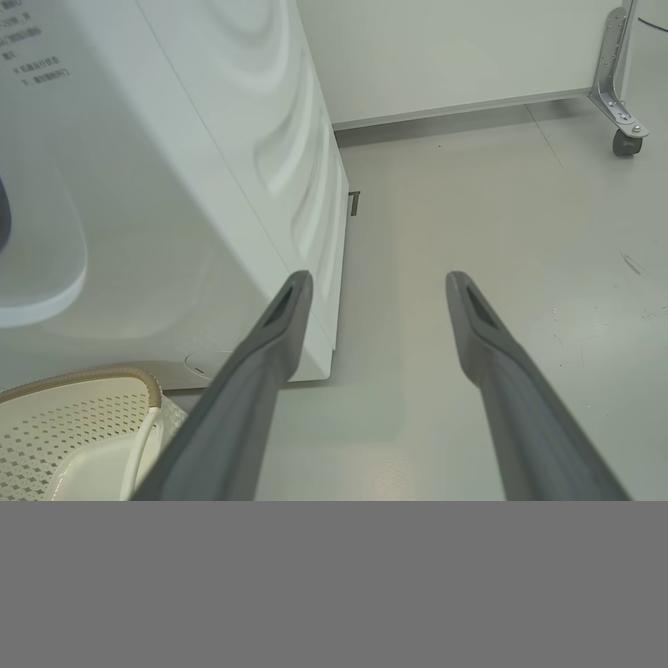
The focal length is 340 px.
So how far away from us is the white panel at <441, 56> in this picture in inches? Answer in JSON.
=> {"value_in": 26.8}
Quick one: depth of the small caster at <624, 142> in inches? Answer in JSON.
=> {"value_in": 23.5}
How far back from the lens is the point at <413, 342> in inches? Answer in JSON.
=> {"value_in": 18.9}
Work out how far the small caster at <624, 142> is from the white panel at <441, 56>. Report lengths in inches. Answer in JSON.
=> {"value_in": 15.7}
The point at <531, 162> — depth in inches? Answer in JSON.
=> {"value_in": 26.7}
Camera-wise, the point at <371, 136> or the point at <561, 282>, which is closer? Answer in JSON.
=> {"value": "point at <561, 282>"}
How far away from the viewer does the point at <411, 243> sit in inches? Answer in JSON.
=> {"value_in": 24.0}
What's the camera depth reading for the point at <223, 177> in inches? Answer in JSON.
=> {"value_in": 10.2}
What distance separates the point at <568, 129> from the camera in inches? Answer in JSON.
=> {"value_in": 28.4}
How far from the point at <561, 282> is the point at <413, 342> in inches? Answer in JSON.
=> {"value_in": 9.6}
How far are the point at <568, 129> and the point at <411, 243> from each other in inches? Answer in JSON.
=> {"value_in": 19.2}
